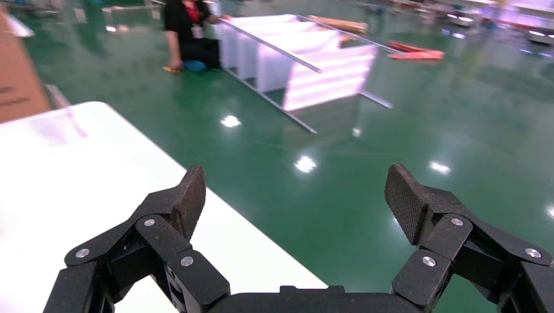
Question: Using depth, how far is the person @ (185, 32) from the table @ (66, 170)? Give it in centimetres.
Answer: 207.8 centimeters

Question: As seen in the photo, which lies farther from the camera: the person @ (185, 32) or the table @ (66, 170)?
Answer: the person

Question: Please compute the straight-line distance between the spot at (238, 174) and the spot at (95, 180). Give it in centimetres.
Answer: 98.1 centimeters

